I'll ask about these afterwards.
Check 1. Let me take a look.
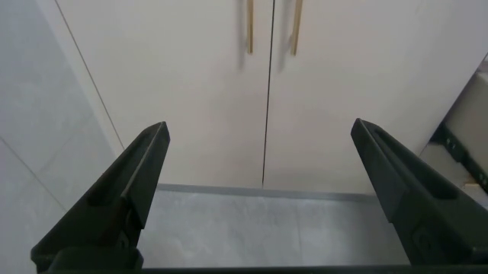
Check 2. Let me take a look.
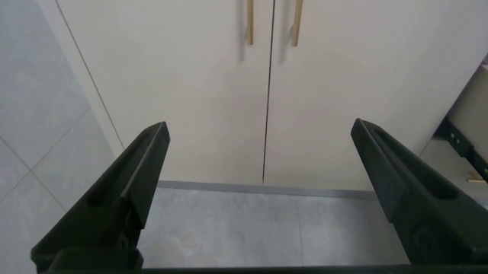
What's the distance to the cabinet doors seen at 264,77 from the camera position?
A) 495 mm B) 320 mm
A)
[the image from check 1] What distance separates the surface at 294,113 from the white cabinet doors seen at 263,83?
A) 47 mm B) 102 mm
B)
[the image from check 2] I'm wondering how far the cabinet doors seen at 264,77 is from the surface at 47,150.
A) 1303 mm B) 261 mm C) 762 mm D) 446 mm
D)
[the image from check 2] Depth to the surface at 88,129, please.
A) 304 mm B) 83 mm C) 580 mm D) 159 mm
C)
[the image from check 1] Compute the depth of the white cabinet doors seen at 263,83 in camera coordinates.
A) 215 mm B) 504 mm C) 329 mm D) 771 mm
B)
